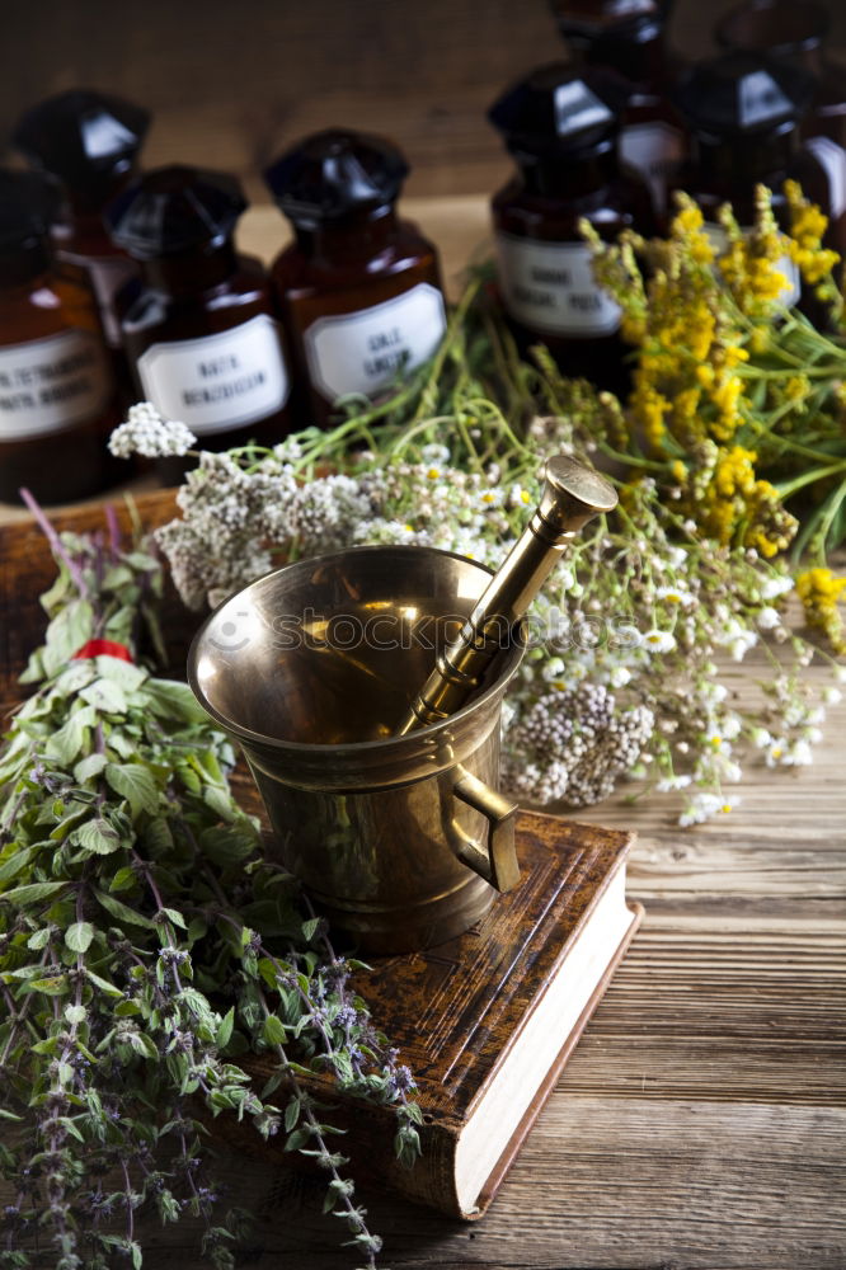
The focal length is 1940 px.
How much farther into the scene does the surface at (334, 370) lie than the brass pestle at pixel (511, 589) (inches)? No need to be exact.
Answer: Roughly 12 inches farther from the camera.
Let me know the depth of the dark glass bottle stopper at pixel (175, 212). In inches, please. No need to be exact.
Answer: Its depth is about 32 inches.
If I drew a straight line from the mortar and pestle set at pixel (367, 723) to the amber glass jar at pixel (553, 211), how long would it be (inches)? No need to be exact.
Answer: That's roughly 13 inches.
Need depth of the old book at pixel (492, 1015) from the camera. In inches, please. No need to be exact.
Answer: The camera is 23 inches from the old book at pixel (492, 1015).
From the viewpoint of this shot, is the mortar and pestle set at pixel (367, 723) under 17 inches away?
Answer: nope
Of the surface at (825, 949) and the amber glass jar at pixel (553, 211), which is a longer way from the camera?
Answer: The amber glass jar at pixel (553, 211) is deeper.
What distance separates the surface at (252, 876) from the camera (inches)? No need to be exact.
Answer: Roughly 25 inches.
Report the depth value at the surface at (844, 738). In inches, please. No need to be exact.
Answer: It's about 29 inches away.
